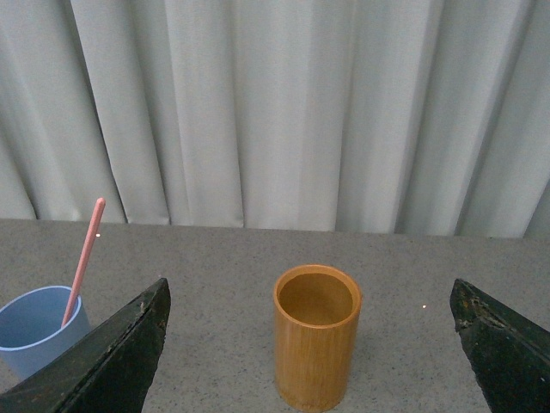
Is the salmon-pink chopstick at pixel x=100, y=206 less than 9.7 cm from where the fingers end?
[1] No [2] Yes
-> 1
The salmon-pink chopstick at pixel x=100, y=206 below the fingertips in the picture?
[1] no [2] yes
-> 1
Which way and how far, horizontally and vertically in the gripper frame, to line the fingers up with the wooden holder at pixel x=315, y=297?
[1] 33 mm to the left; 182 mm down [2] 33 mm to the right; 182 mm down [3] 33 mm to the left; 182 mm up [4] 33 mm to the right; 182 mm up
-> 2
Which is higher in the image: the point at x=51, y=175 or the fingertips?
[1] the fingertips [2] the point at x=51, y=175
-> 2
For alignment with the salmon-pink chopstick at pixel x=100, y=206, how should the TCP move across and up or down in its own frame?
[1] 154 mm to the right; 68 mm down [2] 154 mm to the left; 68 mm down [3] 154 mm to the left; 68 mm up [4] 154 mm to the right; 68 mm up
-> 2
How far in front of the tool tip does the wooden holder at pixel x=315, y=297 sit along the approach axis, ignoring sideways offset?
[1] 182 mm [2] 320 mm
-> 1
